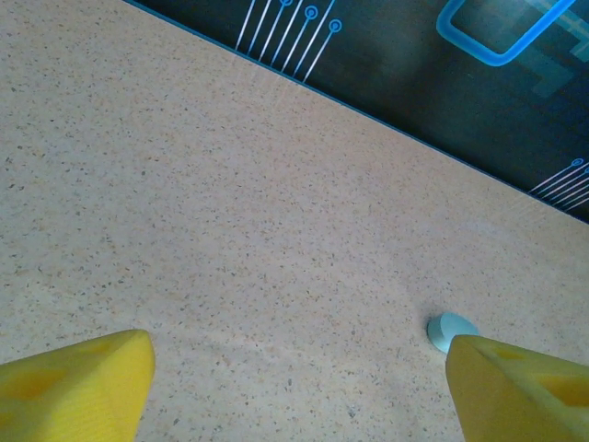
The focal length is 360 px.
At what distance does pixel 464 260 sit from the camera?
49.1 centimetres

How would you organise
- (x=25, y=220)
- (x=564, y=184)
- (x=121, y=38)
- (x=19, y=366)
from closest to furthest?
(x=19, y=366) < (x=25, y=220) < (x=121, y=38) < (x=564, y=184)

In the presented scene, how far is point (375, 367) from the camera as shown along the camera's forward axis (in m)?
0.347

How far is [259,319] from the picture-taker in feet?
1.054

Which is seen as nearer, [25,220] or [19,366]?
[19,366]

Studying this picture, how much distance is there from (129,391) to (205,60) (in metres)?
0.462

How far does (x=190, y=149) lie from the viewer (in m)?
0.381

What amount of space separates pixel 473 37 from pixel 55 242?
1.779 ft

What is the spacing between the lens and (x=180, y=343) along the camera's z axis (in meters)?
0.282

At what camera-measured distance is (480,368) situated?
0.078 meters

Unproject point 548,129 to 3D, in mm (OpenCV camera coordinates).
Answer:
(419, -150, 585)

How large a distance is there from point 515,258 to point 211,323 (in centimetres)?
48.4

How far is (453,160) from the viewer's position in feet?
2.018

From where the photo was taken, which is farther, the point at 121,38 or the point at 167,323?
the point at 121,38

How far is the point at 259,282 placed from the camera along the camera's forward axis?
339 millimetres

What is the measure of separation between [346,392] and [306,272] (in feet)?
0.386

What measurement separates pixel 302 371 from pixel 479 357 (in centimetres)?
25.8

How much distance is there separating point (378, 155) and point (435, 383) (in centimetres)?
30.9

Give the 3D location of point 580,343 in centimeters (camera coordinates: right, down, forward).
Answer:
(41.4, 17.7, 51.3)

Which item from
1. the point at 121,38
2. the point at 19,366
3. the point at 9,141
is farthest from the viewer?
the point at 121,38

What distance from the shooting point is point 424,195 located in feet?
1.725

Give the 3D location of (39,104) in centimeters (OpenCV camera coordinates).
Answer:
(-23.8, -10.8, 33.1)

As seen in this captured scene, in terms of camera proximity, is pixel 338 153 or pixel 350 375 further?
pixel 338 153
